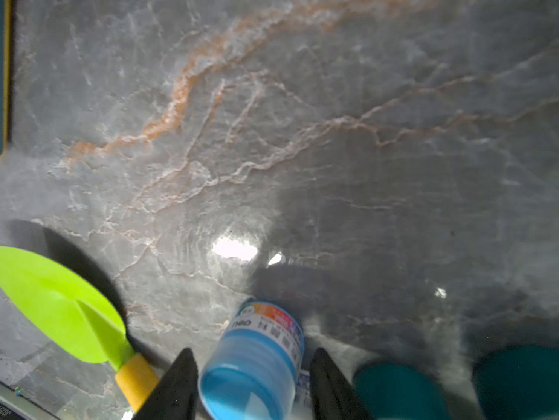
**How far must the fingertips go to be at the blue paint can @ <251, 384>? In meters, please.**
0.012 meters

